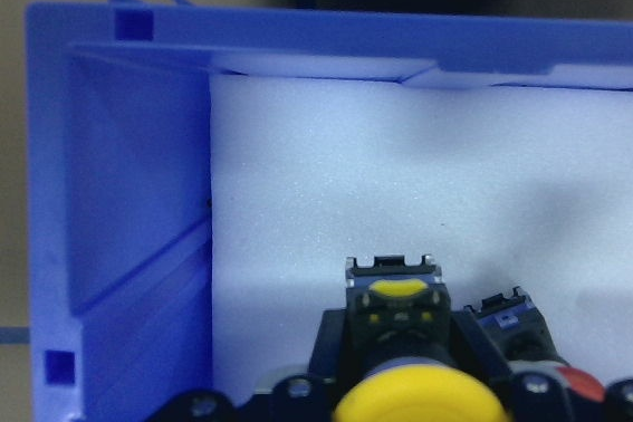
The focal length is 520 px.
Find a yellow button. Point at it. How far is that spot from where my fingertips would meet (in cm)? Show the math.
Where the fingertips would meet: at (397, 341), depth ≈ 16.0 cm
Yellow button: at (412, 403), depth ≈ 10.7 cm
Ahead = object depth − fingertip depth = 10.7 − 16.0 = -5.3 cm
Right of the fingertips ≈ -0.1 cm
Down from the fingertips ≈ -0.6 cm
Distance = √(ahead² + right² + down²) = √((-5.3)² + (-0.1)² + (-0.6)²) = 5.3 cm
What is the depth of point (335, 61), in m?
0.155
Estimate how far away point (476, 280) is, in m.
0.256
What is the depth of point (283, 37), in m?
0.135
